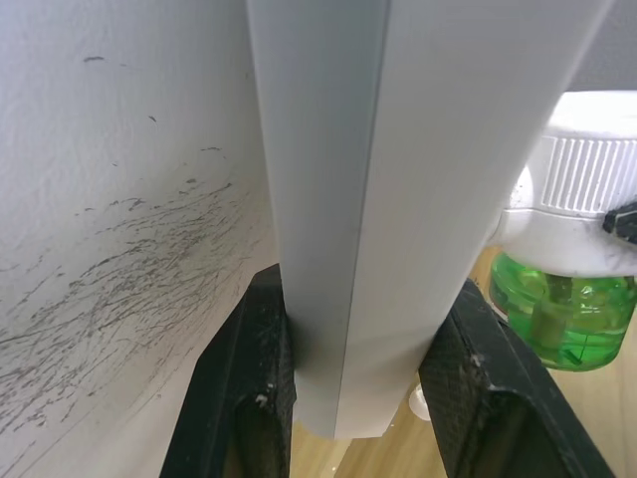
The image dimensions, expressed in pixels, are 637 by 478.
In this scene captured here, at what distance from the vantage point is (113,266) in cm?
11.1

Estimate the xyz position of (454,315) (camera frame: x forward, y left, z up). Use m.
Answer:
(0.066, -0.023, -0.013)

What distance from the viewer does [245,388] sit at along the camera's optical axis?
58mm

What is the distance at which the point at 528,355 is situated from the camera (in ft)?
0.200

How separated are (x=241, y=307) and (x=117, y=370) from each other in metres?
0.085

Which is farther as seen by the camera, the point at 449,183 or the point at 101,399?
the point at 101,399

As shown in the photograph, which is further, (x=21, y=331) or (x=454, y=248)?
(x=21, y=331)

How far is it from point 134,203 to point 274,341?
6.9cm

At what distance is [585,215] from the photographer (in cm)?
8.9

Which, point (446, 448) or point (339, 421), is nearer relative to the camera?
point (446, 448)

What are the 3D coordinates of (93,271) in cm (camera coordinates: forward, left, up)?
(10.6, 6.1, -0.9)

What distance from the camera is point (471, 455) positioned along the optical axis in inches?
2.50

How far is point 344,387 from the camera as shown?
0.261 ft

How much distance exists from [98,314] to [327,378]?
0.246 ft

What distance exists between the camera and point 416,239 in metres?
0.053

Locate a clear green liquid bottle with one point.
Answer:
(557, 314)

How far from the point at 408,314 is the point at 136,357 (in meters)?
0.108

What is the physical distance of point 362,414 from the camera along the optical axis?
3.64 inches
